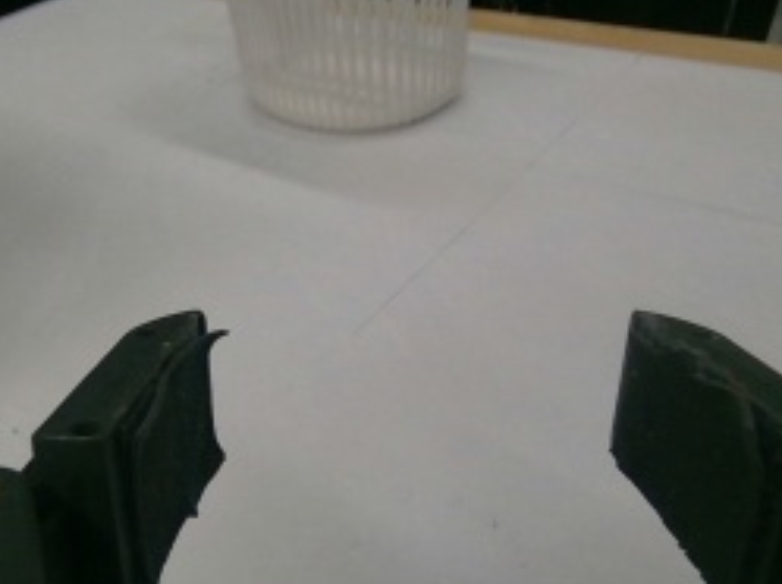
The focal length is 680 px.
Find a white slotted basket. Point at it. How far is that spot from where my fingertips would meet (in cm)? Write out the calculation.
Where the fingertips would meet: pixel (413, 394), depth ≈ 11.2 cm
White slotted basket: pixel (350, 29), depth ≈ 30.9 cm
Ahead = object depth − fingertip depth = 30.9 − 11.2 = 19.7 cm
Right of the fingertips ≈ -1.3 cm
Down from the fingertips ≈ -15.1 cm
Distance = √(ahead² + right² + down²) = √(19.7² + (-1.3)² + (-15.1)²) = 24.9 cm
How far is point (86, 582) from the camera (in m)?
0.075
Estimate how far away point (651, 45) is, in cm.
40.5
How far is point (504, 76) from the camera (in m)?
0.386
